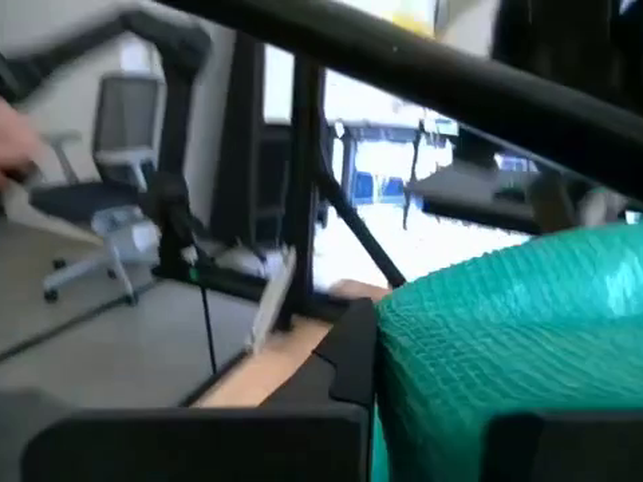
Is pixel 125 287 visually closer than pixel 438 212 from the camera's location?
No

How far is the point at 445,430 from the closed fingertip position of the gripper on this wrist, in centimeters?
5.1

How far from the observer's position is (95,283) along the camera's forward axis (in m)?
2.413

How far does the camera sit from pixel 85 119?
2633 mm

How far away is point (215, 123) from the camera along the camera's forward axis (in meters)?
2.965

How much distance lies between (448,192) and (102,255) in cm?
211.2

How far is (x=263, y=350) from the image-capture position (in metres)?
0.576

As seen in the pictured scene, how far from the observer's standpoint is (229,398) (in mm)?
482

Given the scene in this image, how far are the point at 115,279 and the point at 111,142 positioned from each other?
75.3 cm

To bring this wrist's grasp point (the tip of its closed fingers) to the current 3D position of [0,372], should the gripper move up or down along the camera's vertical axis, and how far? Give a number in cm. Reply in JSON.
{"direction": "down", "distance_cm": 48.4}

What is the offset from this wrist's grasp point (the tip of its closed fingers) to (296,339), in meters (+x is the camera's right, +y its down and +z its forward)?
(-0.048, 0.119, 0.497)

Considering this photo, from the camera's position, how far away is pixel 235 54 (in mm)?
2749

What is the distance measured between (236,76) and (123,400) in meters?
2.041

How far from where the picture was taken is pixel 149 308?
2188 mm

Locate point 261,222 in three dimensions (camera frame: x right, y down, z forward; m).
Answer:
(-0.401, -0.123, 2.956)

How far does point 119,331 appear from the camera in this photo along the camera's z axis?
198.1 centimetres

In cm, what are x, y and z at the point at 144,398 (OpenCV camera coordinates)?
(-64.4, 57.2, 158.1)

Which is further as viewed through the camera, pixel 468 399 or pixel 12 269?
pixel 12 269

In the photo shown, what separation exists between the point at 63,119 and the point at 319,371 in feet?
10.396

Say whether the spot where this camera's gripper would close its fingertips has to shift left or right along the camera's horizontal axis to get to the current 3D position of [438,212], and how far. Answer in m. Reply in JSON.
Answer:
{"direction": "right", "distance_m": 0.238}

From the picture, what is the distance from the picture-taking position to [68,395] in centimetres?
157.9

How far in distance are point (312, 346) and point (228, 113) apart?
2591 millimetres

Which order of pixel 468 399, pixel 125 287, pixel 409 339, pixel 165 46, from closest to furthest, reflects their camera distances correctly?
pixel 468 399 → pixel 409 339 → pixel 165 46 → pixel 125 287

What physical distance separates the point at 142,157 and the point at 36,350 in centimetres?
97.3

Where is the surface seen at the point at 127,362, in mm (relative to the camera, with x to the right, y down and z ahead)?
(-787, 494, 1776)

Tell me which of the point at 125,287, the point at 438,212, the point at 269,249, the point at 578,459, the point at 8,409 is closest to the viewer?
the point at 578,459

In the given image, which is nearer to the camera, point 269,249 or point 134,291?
point 134,291
